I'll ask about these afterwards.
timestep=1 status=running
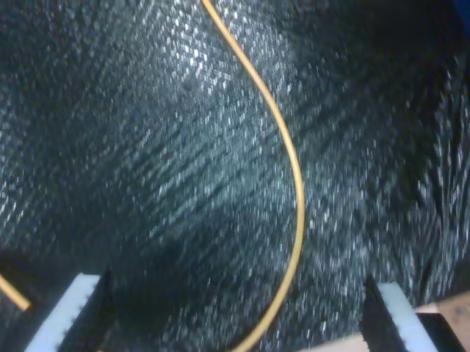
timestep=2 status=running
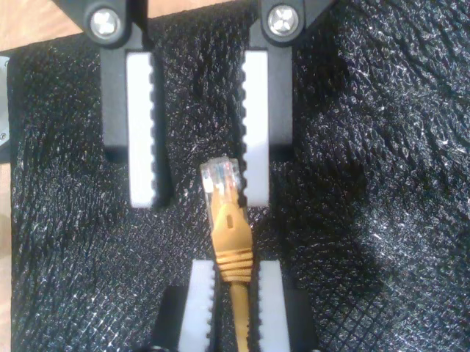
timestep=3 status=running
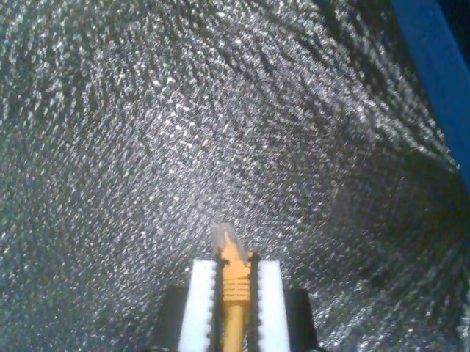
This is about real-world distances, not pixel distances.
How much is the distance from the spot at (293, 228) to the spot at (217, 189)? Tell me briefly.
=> About 2.7 in, straight-line.
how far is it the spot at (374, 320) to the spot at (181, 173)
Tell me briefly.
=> Just about 7.3 in.
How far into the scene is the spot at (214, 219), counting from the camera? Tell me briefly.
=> 14.0 in from the camera.
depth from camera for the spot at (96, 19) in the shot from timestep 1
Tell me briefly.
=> 15.9 in from the camera.
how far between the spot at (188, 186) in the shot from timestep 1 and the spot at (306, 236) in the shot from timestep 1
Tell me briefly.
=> It's about 4.2 in.
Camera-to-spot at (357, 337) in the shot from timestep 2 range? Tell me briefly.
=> The depth is 7.9 in.
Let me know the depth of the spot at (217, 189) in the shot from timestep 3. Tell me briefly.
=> I'd say 14.3 in.
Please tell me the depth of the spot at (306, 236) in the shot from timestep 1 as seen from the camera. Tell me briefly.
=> Approximately 14.6 in.
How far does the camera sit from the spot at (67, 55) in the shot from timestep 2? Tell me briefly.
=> Its depth is about 17.3 in.
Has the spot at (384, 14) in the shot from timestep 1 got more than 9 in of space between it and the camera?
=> Yes
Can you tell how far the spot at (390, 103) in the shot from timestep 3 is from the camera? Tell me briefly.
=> 15.5 in.
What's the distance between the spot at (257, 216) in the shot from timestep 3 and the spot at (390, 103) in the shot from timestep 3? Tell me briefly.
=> My estimate is 6.1 in.
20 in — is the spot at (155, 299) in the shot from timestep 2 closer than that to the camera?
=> Yes
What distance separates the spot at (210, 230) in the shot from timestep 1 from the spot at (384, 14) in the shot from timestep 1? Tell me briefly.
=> Somewhere around 9.6 in.
